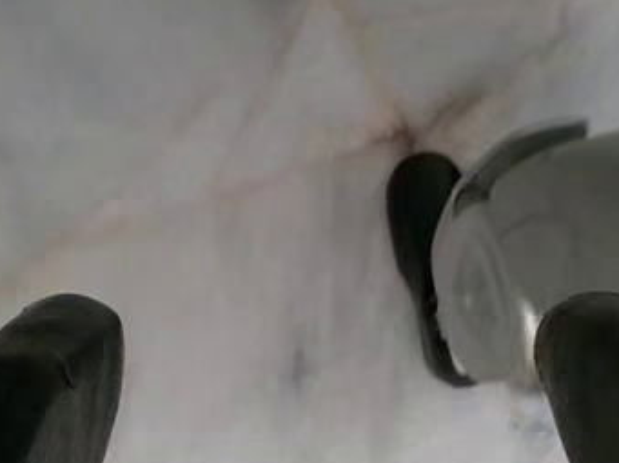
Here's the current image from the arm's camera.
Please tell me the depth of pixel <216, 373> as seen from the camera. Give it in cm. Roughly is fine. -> 63
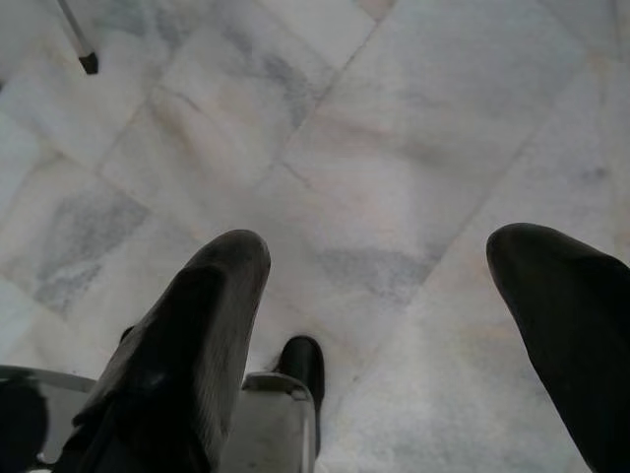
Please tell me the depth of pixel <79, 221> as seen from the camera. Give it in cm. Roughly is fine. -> 71
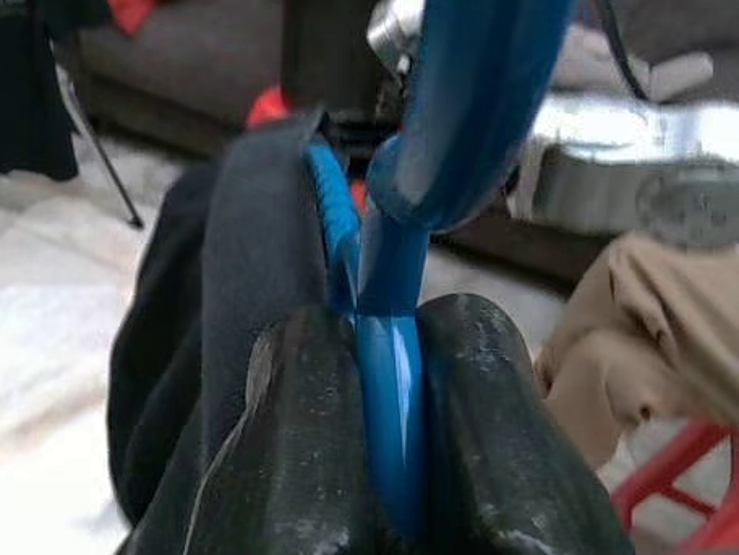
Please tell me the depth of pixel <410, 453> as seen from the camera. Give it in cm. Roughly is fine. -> 7
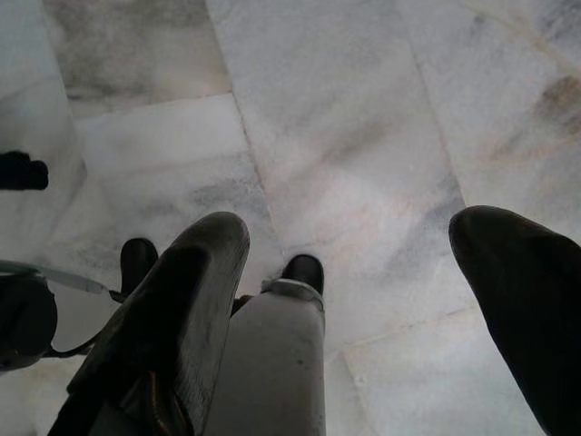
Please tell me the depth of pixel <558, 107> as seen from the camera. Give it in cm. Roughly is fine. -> 60
